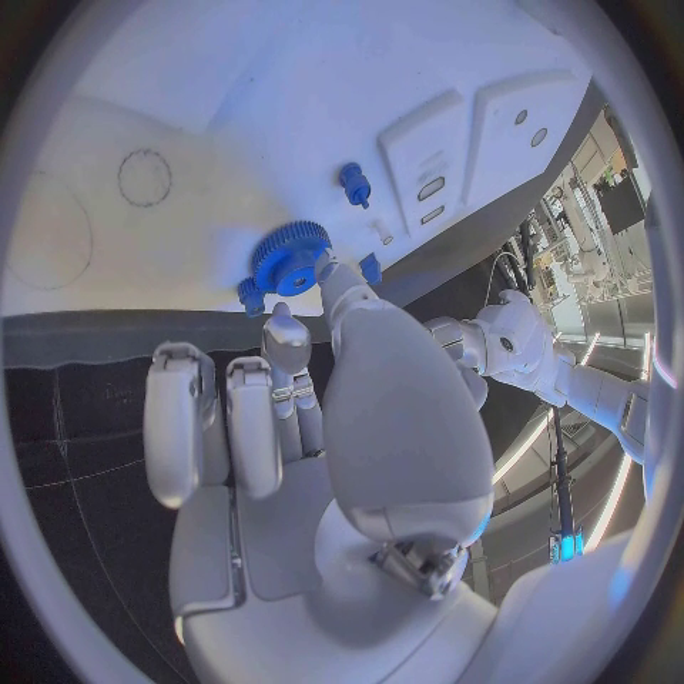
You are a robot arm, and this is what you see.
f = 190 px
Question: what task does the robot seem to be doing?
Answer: picking up or placing a gear

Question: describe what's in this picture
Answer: A wrist-camera view of a white and grey robot hand with its fingers at a large blue gear on a white surface, with smaller blue parts nearby and another robot arm off to the right.

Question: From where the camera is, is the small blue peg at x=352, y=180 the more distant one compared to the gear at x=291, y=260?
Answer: no

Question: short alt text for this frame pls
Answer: Robot hand reaching for a blue gear

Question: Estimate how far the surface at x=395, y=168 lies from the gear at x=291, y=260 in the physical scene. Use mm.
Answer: I get 80 mm.

